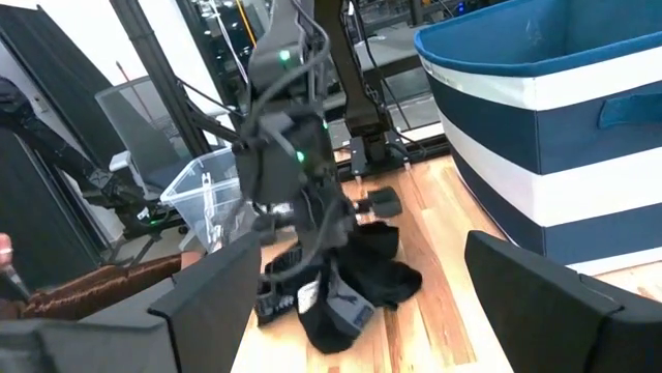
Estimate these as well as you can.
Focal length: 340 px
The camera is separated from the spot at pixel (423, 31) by 57.3 centimeters.
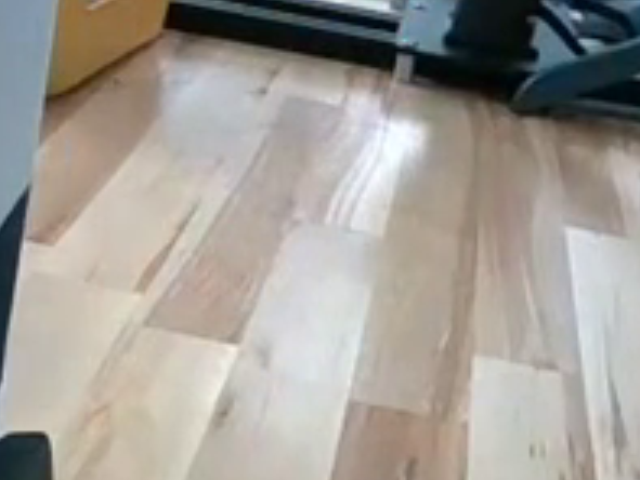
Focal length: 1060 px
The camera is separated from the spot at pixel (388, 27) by 83.7 centimeters.
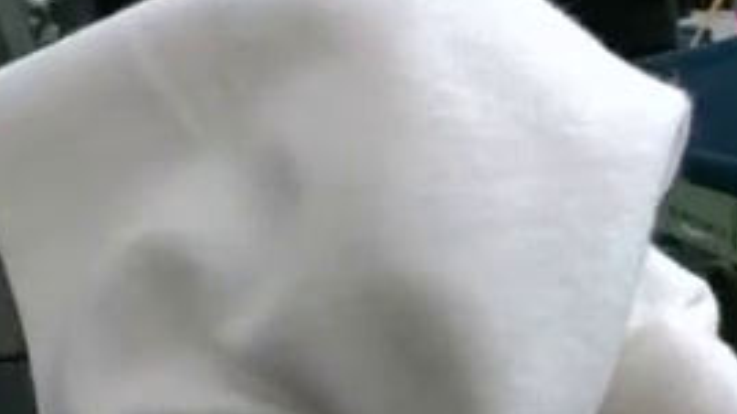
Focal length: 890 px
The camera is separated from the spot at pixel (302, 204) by 9.2 centimeters.
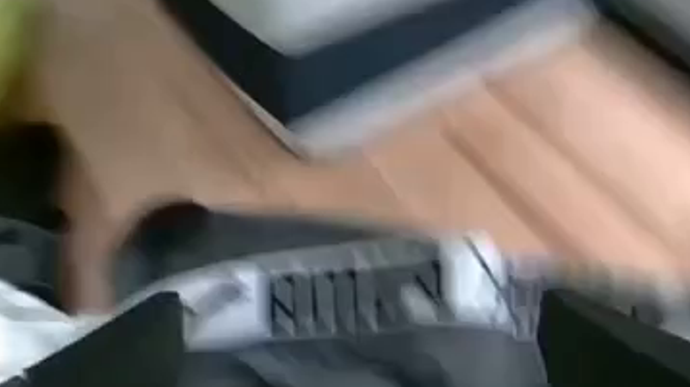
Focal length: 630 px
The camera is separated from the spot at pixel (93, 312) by 29.7 centimeters.
